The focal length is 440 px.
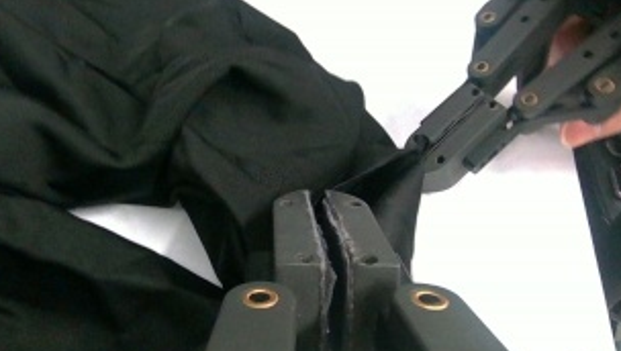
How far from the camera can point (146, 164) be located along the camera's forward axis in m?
0.164

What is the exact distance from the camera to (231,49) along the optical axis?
0.680 ft

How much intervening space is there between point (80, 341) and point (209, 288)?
38mm

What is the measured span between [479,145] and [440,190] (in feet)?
0.074

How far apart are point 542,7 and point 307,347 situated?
0.517ft

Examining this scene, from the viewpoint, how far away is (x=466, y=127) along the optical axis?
17.2 centimetres

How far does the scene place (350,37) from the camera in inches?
9.95

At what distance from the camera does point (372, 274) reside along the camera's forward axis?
0.260 feet

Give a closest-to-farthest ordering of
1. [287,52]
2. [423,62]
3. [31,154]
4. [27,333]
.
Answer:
1. [27,333]
2. [31,154]
3. [287,52]
4. [423,62]

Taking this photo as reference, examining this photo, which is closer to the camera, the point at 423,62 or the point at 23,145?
the point at 23,145

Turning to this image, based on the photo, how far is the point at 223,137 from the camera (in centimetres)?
17.9

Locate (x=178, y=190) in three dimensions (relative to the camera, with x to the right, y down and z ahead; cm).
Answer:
(-5.0, 0.6, 16.4)

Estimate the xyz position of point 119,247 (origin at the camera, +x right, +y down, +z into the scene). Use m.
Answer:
(-0.063, 0.024, 0.141)

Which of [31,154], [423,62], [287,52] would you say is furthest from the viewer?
[423,62]

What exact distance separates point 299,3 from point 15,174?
0.564 feet

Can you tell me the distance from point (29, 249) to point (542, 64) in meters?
0.197

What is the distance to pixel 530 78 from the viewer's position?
186 mm

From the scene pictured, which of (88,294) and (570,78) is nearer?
(88,294)

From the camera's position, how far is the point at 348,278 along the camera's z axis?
80mm

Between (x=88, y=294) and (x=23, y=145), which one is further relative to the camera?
(x=23, y=145)

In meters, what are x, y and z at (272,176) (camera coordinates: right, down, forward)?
(-0.015, 0.001, 0.170)

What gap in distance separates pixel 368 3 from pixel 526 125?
15.5 cm

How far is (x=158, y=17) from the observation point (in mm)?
214
